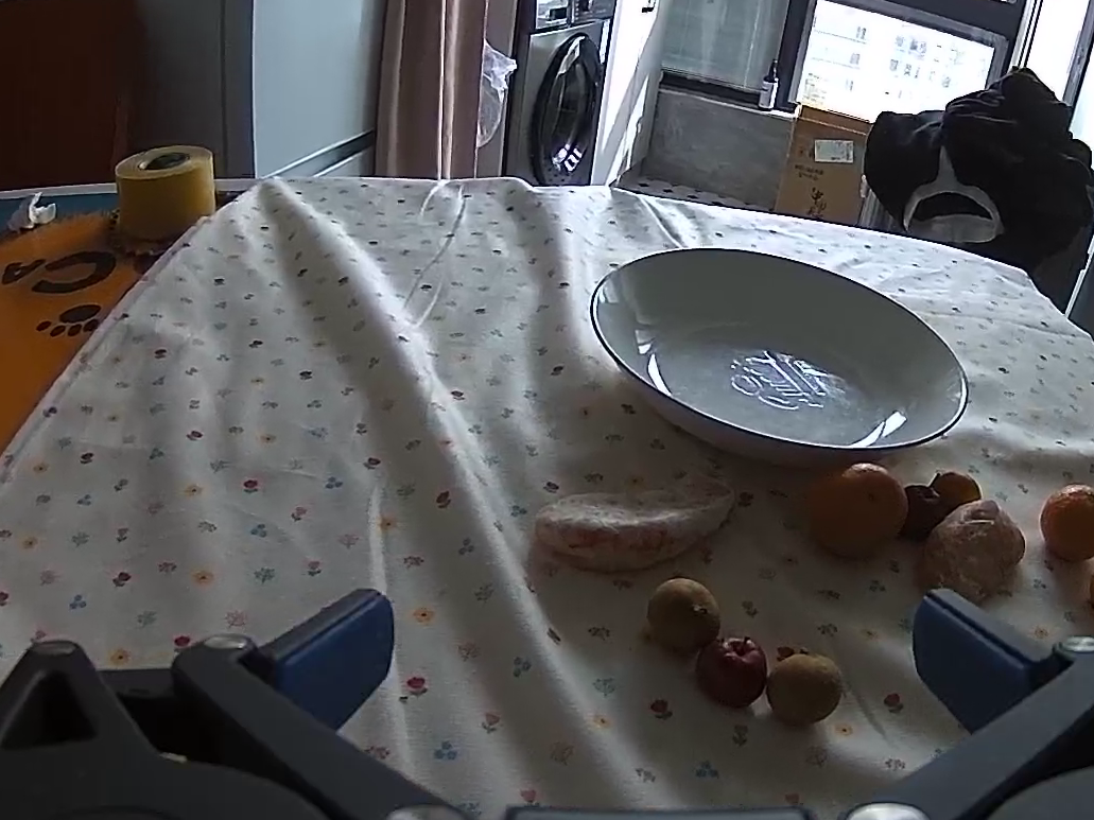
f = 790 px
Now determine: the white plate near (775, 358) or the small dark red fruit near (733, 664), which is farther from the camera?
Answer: The white plate, it's more distant.
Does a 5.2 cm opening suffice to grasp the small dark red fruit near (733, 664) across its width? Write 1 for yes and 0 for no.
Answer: 1
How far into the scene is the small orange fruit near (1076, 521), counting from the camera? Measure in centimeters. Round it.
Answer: The camera is 34 cm from the small orange fruit near (1076, 521).
